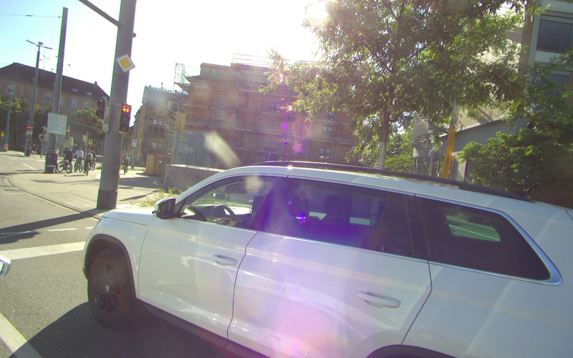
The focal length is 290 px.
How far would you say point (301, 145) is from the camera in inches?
1309

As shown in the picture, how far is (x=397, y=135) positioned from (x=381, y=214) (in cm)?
387

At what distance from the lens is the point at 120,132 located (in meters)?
8.90

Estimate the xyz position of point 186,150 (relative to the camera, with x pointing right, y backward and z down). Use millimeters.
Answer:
(-8408, -24542, -2963)

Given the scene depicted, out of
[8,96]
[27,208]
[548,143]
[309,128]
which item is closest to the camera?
[27,208]

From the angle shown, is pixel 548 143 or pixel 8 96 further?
pixel 8 96

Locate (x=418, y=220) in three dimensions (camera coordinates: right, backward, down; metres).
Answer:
(0.71, -1.59, 0.17)

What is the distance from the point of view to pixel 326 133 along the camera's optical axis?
109 feet

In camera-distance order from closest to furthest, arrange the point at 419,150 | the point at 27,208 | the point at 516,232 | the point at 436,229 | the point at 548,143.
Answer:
the point at 516,232, the point at 436,229, the point at 27,208, the point at 548,143, the point at 419,150

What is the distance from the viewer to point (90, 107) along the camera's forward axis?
77.6m

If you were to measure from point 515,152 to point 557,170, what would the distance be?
2.17 metres

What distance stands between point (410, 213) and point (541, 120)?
10.0ft

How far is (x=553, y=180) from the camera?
17944mm

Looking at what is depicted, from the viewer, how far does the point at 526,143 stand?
18.9m

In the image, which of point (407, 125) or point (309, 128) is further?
point (309, 128)

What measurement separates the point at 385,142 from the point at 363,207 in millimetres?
3152

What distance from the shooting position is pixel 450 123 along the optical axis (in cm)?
452

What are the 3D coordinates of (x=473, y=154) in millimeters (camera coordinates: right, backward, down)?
(12791, -20300, -2133)

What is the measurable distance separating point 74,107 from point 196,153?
7460 centimetres

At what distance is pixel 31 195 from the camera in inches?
405

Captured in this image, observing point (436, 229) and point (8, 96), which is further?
point (8, 96)

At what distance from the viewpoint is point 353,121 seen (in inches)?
198

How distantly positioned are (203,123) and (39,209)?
2659 centimetres
